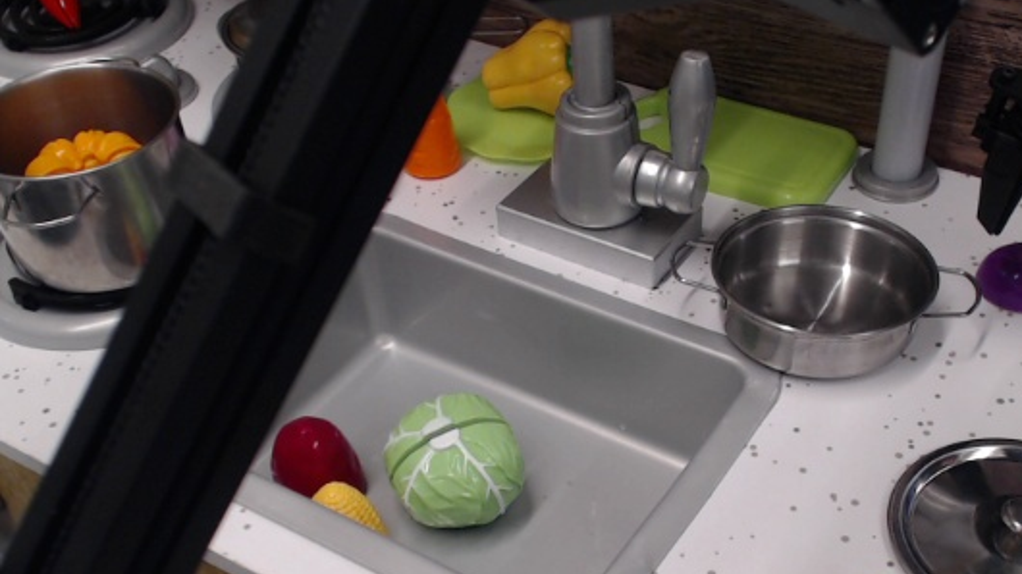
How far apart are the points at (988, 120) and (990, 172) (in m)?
0.021
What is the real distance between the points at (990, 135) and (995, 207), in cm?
3.1
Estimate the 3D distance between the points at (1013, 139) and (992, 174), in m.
0.020
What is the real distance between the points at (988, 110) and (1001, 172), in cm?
2.5
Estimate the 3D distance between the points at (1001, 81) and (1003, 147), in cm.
2.5
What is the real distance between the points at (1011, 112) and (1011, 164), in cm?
2.0
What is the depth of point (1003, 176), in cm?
47.5
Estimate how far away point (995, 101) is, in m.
0.466
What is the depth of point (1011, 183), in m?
0.476
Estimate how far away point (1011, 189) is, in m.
0.478
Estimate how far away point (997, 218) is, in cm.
49.5
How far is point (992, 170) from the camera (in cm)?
47.6
